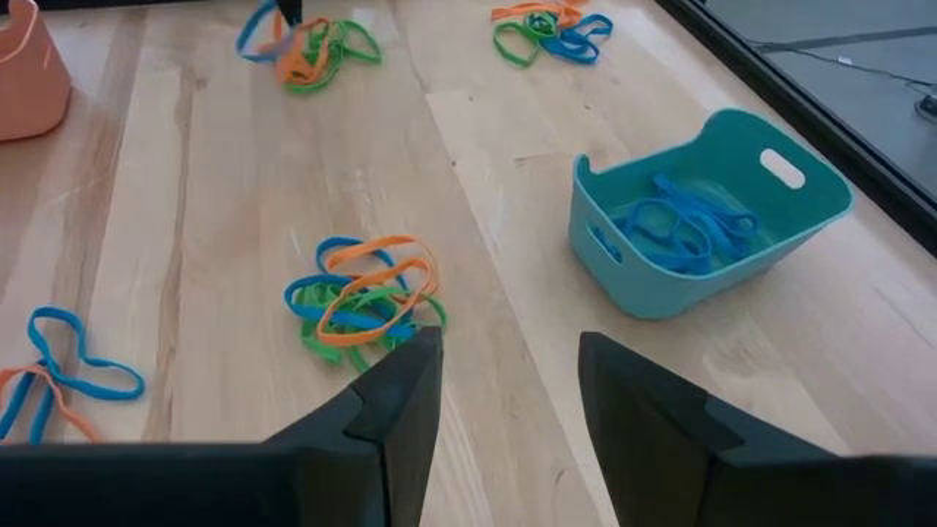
Operator question: is the orange basket at 34,73 to the gripper's left in this view?
a. No
b. Yes
Answer:
b.
I'm trying to aim at the teal basket at 713,166 — tell me the sideways and up/down shift.
a. right 16.3cm; up 0.4cm
b. left 16.3cm; up 0.4cm
Answer:
a.
Determine the vertical component, in the gripper camera image, of the orange basket at 34,73's offset from the gripper's pointing line.
a. up 6.6cm
b. down 6.6cm
Answer:
a.
